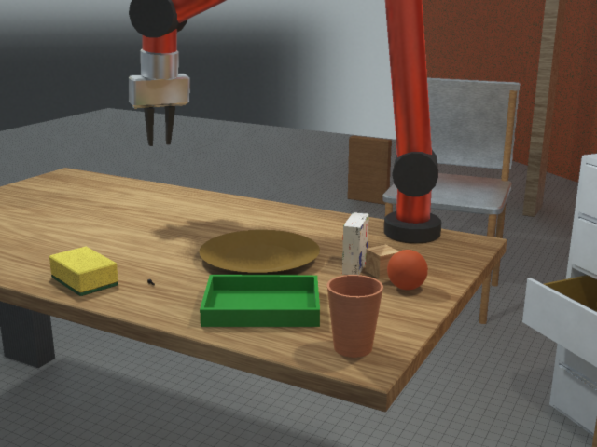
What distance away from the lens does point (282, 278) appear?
1191mm

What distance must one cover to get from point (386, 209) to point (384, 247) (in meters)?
1.47

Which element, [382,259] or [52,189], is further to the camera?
[52,189]

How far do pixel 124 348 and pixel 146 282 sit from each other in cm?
139.9

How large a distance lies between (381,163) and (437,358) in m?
1.80

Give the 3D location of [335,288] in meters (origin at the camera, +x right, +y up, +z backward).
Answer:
(0.051, -0.090, -1.012)

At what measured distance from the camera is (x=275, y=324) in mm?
1078

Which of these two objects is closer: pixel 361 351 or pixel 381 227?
pixel 361 351

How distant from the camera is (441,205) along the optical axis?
2.65 m

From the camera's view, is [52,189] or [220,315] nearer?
[220,315]

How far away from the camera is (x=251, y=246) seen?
4.560ft

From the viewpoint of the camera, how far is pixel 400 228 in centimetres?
141.4

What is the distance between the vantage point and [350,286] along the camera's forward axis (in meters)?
1.02

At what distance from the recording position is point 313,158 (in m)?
5.22

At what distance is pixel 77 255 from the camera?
1.24m

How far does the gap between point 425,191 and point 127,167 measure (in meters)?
3.86

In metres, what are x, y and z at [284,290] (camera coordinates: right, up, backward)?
(-0.024, -0.110, -1.197)
